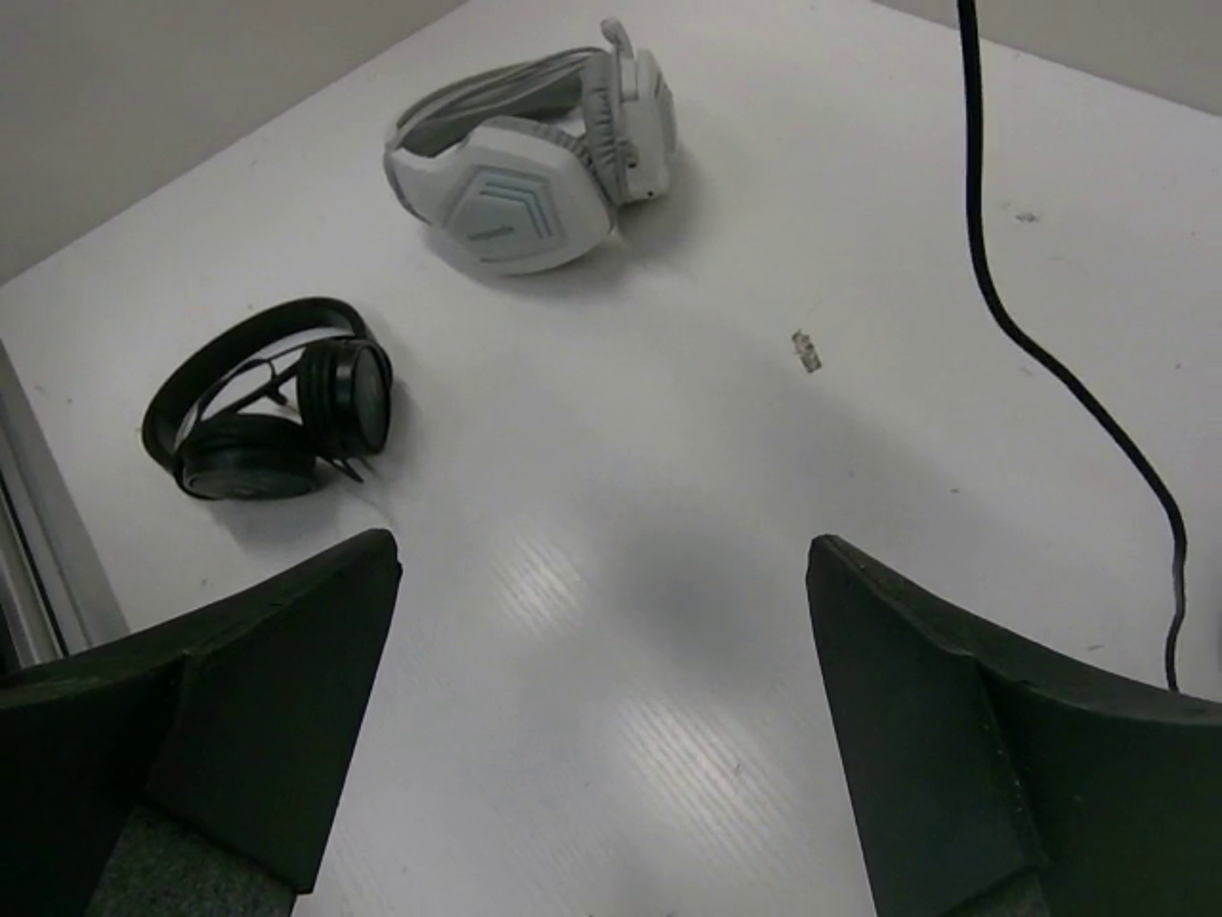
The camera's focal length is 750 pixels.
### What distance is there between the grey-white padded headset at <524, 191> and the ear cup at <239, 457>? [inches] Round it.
8 inches

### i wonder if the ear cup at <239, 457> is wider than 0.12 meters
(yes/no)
No

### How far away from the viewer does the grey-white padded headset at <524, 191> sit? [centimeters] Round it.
44 centimeters

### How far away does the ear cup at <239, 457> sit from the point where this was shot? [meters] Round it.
0.39 meters

